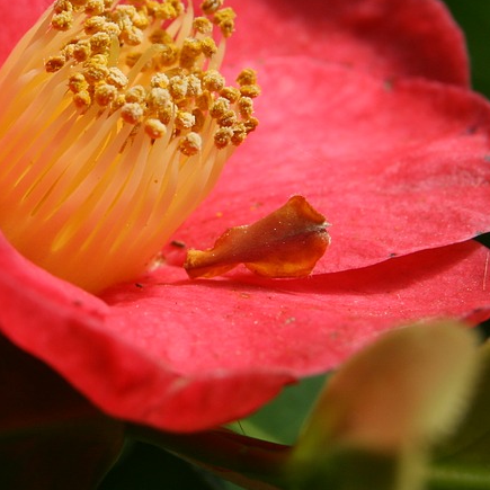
What's the actual width across the brown curled petal fragment, in cm? Digits only.
0.5
Along whichever side is longest, how long is the brown curled petal fragment, in cm? Digits only.
1.3
